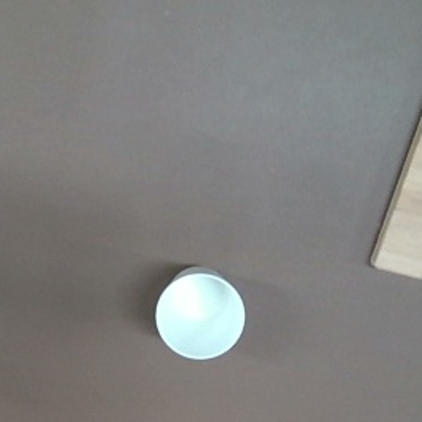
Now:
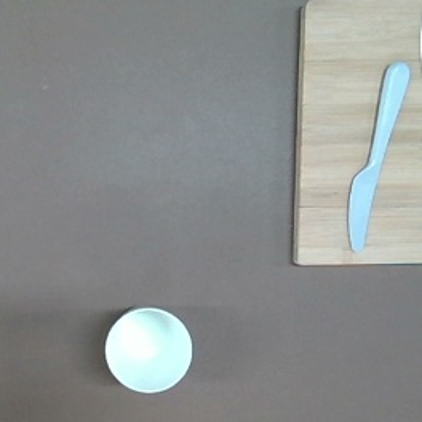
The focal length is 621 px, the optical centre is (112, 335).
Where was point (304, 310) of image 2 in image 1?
[365, 314]
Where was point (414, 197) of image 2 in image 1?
out of view
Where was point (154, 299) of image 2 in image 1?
[217, 263]
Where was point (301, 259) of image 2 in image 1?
[379, 262]
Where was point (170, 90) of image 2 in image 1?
[297, 49]
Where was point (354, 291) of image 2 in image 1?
out of view
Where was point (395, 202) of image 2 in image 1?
out of view
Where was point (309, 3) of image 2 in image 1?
out of view
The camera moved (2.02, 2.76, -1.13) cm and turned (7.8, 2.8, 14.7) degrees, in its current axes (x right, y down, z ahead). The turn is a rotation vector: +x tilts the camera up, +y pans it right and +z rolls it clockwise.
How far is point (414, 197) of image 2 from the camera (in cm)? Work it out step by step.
Match in image 1: out of view, so can't triangulate
Estimated depth ≈ 58.9 cm
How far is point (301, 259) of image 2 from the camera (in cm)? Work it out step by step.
Match in image 1: (379, 262)
Lens distortion: small
Corrected for the turn = (379, 262) rotated by (-7.8, -2.8, -14.7) degrees = (325, 287)
Shift in y = 287 − 259 = 28 px
Pixels from centre = 287 − 335 = -48 px
Depth = (focal length × move down − pixels from centre × move ahead) / shift = (621 × 2.76 − (-48) × (-1.13)) / 28 = (1713.96 − 54.24) / 28 = 1659.72 / 28 = 59.3 cm
